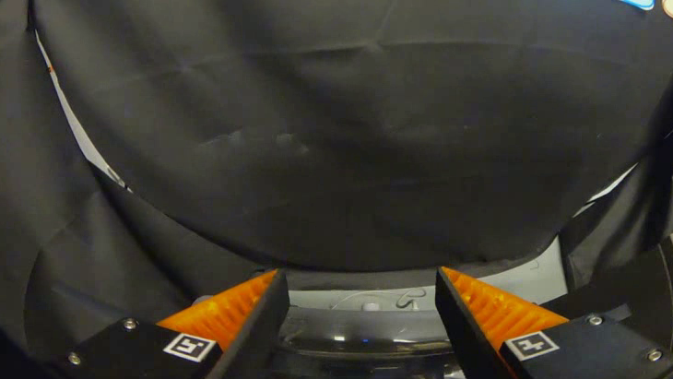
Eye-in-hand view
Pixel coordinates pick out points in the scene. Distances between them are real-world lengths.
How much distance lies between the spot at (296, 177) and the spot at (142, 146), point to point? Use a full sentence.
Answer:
Measured point to point, the spot at (296, 177) and the spot at (142, 146) are 333mm apart.
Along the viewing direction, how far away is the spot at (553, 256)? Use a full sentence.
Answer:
The spot at (553, 256) appears at a camera distance of 939mm.
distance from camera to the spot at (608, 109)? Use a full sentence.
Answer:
The camera sees the spot at (608, 109) at a depth of 497mm.
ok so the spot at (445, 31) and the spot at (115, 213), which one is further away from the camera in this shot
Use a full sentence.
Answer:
Comparing the spot at (445, 31) with the spot at (115, 213), the object at greater depth is the spot at (115, 213).
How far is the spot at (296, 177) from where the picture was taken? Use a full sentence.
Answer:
From where the picture was taken, the spot at (296, 177) is about 645mm away.
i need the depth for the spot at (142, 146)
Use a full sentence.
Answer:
By my estimate, the spot at (142, 146) is 490mm from the camera.
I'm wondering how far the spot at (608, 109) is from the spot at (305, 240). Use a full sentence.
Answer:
The Euclidean distance from the spot at (305, 240) to the spot at (608, 109) measures 900mm.
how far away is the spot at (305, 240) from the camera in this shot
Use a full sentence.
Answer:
The camera is separated from the spot at (305, 240) by 818mm.
